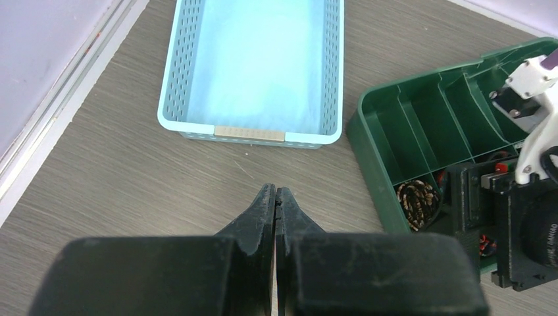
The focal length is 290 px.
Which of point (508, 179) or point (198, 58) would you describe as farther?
point (198, 58)

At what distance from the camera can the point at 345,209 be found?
39.0 cm

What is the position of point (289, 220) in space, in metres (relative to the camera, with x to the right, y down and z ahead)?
(0.004, 0.021, 0.097)

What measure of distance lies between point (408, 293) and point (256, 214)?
7.8 cm

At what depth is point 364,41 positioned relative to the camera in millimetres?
452

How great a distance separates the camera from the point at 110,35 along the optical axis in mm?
432

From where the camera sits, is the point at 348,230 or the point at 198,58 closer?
the point at 348,230

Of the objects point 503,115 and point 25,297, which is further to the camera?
point 503,115

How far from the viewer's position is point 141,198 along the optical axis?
1.231 ft

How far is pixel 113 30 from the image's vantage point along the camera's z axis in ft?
1.42

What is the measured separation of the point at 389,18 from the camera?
1.526 ft

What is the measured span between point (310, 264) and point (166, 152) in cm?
39.3

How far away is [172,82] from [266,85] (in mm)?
138

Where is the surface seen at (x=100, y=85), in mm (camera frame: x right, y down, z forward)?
(-258, -108, 407)

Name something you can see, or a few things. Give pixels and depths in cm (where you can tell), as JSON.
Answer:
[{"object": "brown tie", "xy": [418, 201]}, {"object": "blue basket", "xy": [250, 133], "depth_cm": 31.7}]

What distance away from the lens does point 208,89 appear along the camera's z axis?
41.2 cm

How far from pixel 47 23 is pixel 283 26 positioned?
33.1 cm

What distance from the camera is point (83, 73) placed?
0.42 metres
